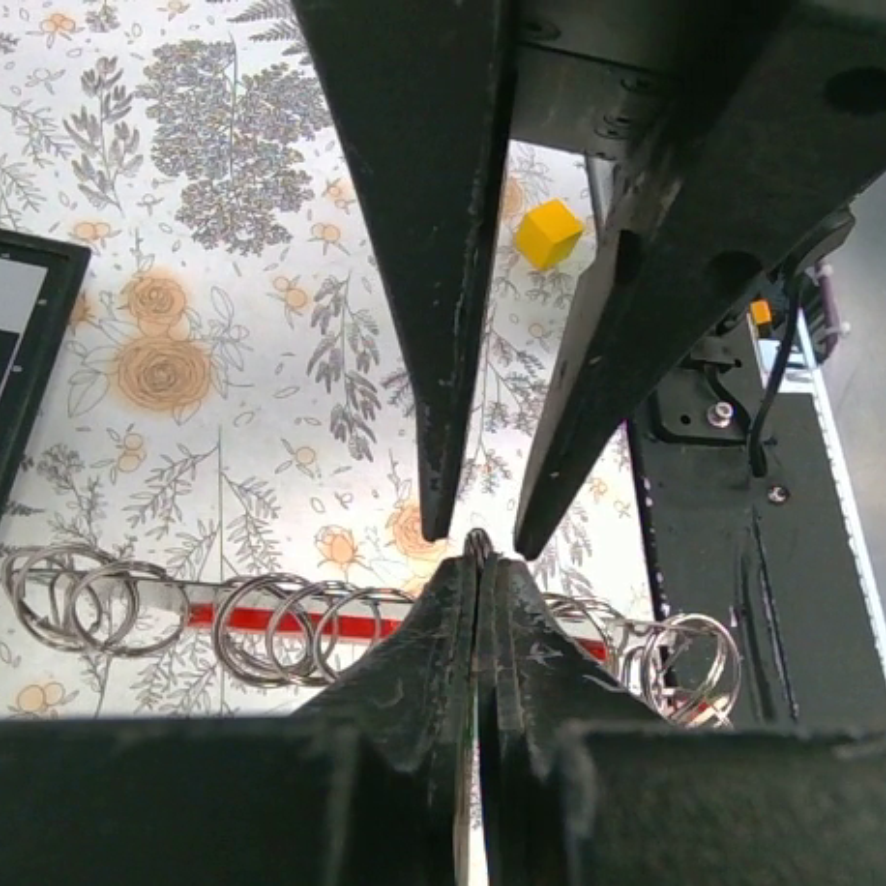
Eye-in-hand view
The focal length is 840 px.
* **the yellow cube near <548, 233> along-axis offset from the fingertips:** 12 in
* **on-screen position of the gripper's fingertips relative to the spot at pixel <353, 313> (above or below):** Below
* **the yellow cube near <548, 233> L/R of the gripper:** Right
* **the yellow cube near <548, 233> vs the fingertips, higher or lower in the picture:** Higher
